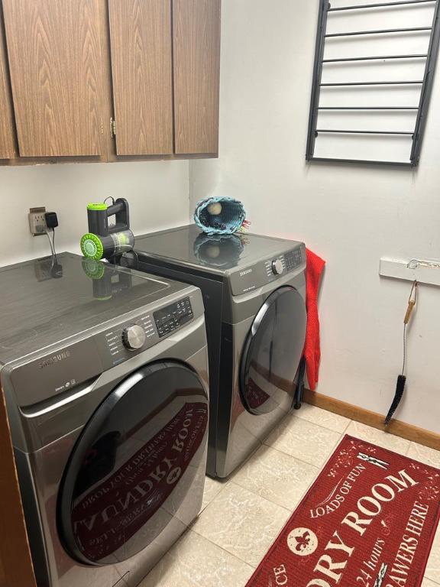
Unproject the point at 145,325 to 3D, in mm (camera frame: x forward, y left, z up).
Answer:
(1110, 198, -84)

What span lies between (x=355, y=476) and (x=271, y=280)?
3.11ft

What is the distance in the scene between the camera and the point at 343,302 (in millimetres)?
2072

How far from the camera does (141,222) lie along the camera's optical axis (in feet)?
6.95

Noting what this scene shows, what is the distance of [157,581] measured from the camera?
1.37 meters

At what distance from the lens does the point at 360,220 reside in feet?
6.32

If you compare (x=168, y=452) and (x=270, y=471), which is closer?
(x=168, y=452)

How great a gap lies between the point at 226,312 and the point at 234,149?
105 cm

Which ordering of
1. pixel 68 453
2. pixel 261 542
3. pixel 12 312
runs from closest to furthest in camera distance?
pixel 68 453 < pixel 12 312 < pixel 261 542

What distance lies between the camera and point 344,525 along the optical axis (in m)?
1.58

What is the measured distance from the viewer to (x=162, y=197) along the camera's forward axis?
2.20 metres

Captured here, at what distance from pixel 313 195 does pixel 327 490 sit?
132cm

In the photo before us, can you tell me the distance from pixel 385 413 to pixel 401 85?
4.94ft

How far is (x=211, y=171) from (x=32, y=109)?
118 cm

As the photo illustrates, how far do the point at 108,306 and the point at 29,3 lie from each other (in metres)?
0.84

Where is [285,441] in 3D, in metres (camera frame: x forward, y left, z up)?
(2.03, -0.32, -0.72)

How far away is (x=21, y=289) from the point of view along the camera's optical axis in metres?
1.29

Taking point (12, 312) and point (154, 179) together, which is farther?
point (154, 179)

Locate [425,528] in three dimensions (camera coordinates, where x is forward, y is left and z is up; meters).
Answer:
(1.58, -0.78, -0.89)

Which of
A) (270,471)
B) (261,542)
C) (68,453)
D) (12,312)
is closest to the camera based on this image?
(68,453)

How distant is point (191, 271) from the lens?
1565mm

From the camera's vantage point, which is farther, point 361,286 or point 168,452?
point 361,286

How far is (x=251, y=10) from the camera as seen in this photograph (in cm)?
192
